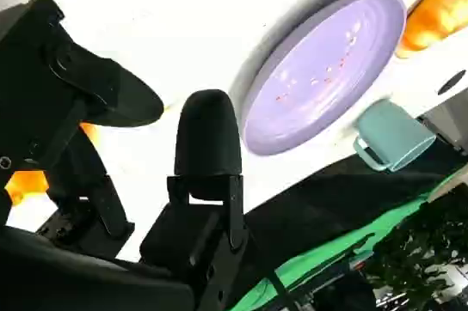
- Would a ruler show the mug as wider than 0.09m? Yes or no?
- yes
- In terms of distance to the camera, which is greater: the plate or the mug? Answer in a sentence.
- When the plate and the mug are compared by camera distance, the farther is the mug.
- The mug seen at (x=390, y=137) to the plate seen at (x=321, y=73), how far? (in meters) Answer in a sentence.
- The actual distance between the mug and the plate is close to 0.212m.
